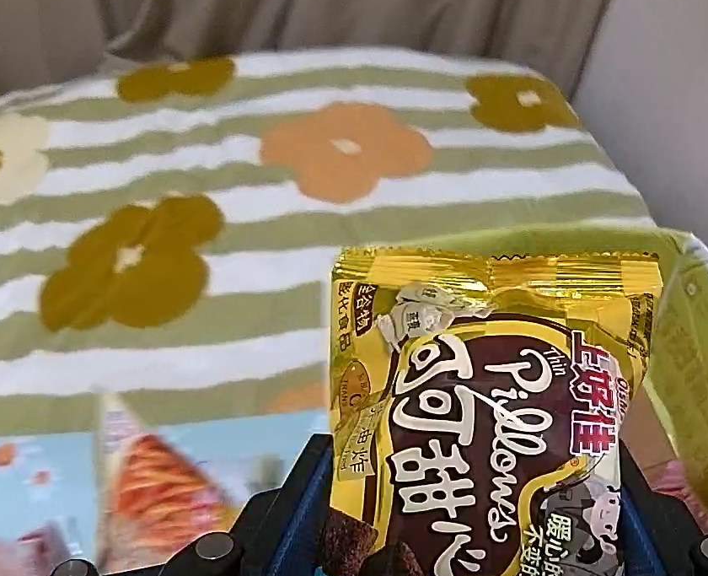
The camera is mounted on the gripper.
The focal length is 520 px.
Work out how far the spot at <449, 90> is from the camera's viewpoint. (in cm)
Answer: 101.7
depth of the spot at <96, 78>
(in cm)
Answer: 101.0
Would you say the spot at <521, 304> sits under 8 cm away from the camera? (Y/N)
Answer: N.
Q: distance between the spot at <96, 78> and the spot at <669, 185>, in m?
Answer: 1.273
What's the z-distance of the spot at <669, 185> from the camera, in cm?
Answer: 91.1
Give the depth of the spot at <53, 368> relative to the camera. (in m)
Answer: 0.566
